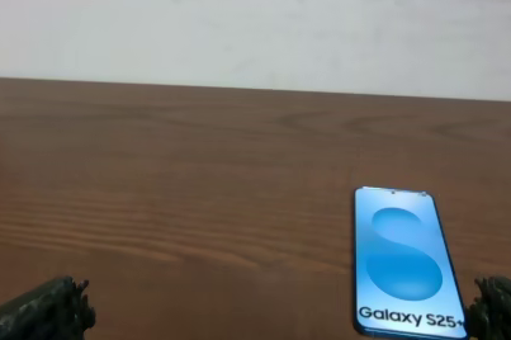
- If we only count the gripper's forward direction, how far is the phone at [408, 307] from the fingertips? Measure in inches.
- Close to 5.3 inches.
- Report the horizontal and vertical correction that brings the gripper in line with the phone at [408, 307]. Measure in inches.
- The offset is 3.6 inches right and 5.6 inches down.
